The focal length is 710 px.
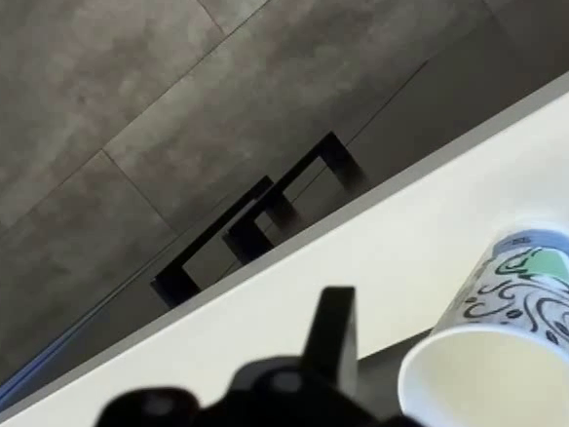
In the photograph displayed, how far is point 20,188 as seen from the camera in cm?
180.4

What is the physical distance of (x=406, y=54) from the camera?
122.4cm

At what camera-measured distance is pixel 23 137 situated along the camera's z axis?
5.641 ft

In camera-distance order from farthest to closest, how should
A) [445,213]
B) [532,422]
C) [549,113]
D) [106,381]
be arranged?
[106,381], [445,213], [549,113], [532,422]

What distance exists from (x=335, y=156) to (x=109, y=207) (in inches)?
41.89

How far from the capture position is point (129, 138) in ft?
5.199

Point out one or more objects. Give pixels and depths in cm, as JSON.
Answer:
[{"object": "coffee cup", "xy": [523, 348], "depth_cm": 28.0}]

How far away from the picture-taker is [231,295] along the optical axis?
0.487 m

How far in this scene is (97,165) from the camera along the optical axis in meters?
1.656

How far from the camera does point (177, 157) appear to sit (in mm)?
1549

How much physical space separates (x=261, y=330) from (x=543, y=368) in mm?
243

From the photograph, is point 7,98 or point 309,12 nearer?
point 309,12

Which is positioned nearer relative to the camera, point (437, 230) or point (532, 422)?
point (532, 422)

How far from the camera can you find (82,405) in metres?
0.628

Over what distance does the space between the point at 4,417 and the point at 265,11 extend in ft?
2.782

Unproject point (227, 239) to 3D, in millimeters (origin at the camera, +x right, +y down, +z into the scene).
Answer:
(-44, 21, 596)

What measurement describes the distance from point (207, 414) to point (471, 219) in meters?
0.283

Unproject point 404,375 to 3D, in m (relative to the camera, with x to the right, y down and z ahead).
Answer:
(0.051, 0.069, 0.297)
